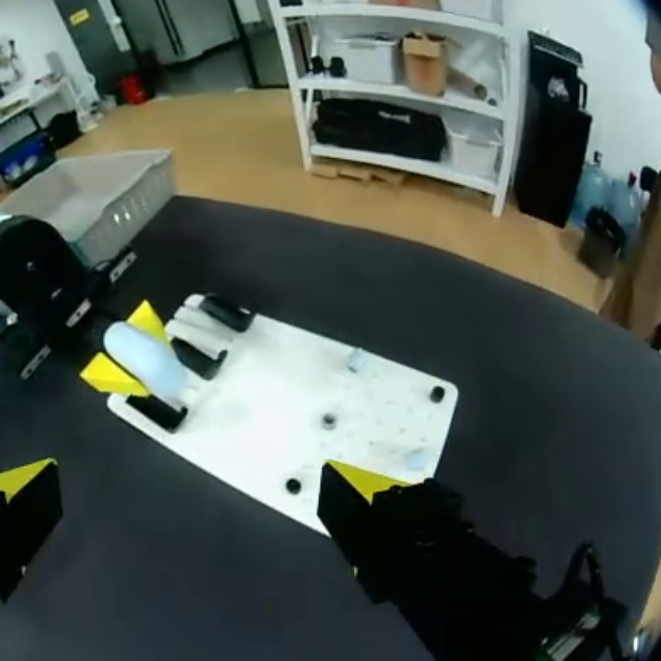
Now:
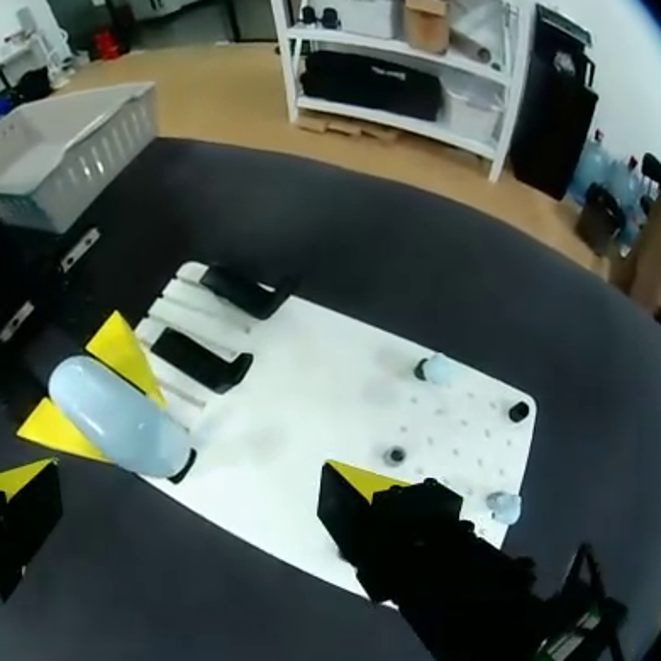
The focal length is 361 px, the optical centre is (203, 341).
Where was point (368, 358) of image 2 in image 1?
[314, 358]
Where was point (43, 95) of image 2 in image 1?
[73, 141]
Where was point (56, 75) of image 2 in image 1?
[85, 119]
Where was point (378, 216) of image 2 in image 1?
[338, 256]
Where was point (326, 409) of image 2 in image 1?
[281, 391]
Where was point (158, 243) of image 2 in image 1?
[172, 281]
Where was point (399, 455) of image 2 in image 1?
[332, 422]
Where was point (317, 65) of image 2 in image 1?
[328, 112]
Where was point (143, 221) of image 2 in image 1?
[162, 264]
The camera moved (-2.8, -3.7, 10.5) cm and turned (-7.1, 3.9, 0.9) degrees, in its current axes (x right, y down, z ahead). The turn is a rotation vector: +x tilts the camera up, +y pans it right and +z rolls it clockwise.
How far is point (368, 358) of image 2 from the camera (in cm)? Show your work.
In image 1: (314, 358)
Lens distortion: too large to triangulate
Depth ≈ 21.7 cm
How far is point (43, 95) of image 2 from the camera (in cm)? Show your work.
In image 1: (73, 141)
Lens distortion: too large to triangulate
Depth ≈ 317.7 cm
